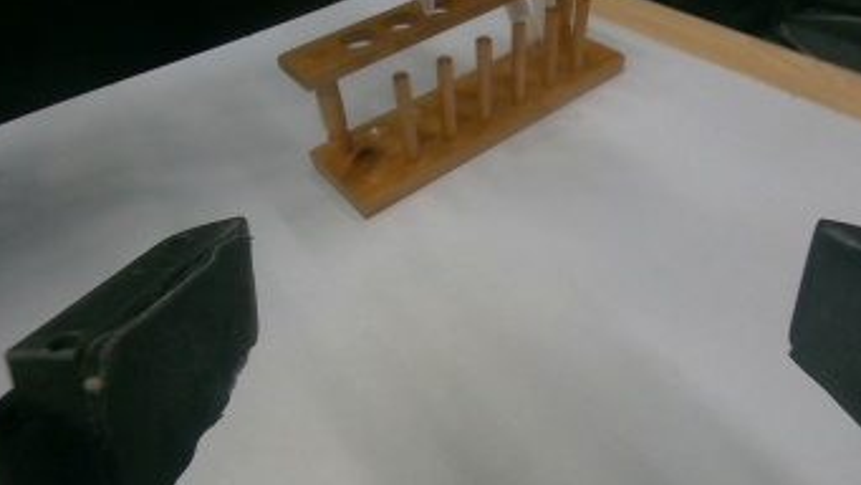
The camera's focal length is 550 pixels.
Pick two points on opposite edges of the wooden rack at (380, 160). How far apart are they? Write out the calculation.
Real size ≈ 19.3 cm
Edges: (329, 133), (585, 30)
Size in the image = sqrt((585 - 329)^2 + (133 - 30)^2) = 276 px
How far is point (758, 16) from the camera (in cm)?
159.4
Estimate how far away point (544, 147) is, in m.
0.370
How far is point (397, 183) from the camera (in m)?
0.333
